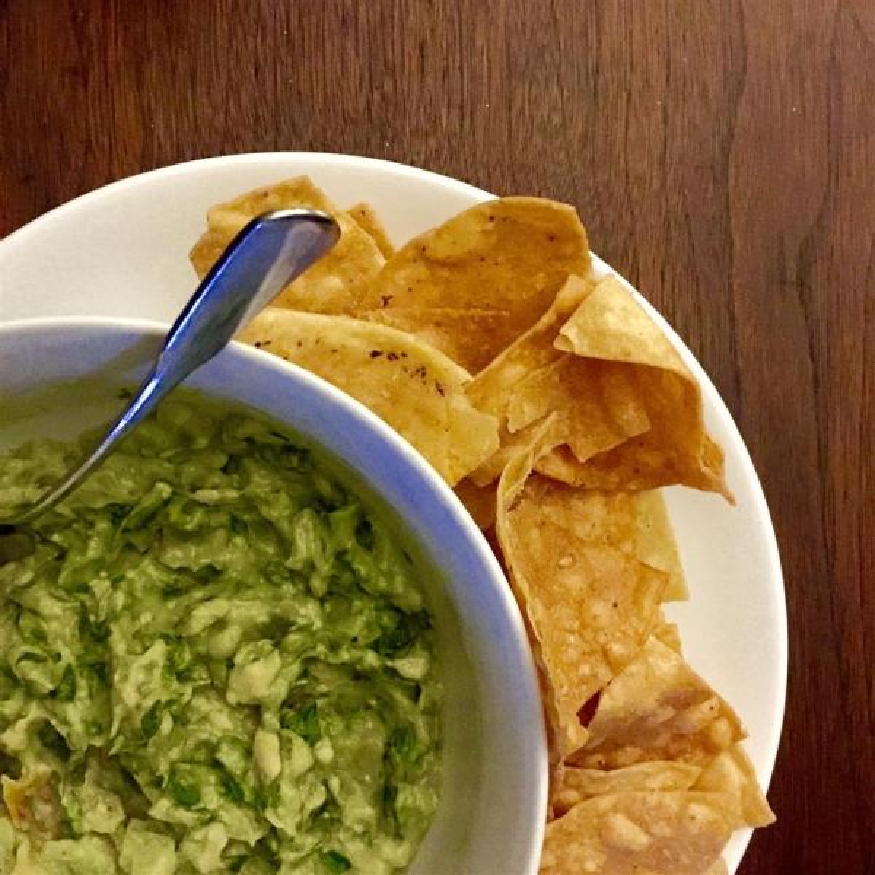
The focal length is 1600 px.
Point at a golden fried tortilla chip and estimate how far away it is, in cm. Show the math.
Position in the image: (575, 589)
Endpoints: (546, 426), (578, 747)
Size in pixels = √((578 − 546)² + (747 − 426)²) = 323 px
Real size ≈ 8.2 cm
Distance = focal length × real size ÷ size in pixels = 1600 × 8.2 ÷ 323 = 40.6 cm
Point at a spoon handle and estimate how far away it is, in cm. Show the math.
Position in the image: (213, 318)
Endpoints: (21, 522), (312, 210)
Size in pixels = √((312 − 21)² + (522 − 210)²) = 427 px
Real size ≈ 9.6 cm
Distance = focal length × real size ÷ size in pixels = 1600 × 9.6 ÷ 427 = 36.0 cm
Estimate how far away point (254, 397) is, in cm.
38.5
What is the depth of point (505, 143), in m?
0.480
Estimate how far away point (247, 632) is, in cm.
39.6
